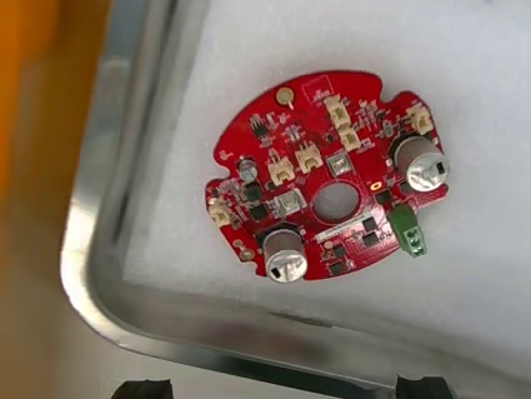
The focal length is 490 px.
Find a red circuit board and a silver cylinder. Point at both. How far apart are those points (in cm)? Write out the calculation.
Red circuit board: at (294, 140), depth ≈ 17.7 cm
Silver cylinder: at (284, 257), depth ≈ 18.6 cm
Offset across the image ≈ 4.4 cm
Depth offset = 18.6 - 17.7 = 0.9 cm
Total distance = √(offset across the image² + depth offset²) = √(4.4² + 0.9²) = 4.5 cm
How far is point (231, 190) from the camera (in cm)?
18.5
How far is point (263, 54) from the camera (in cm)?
17.9
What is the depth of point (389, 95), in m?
0.19
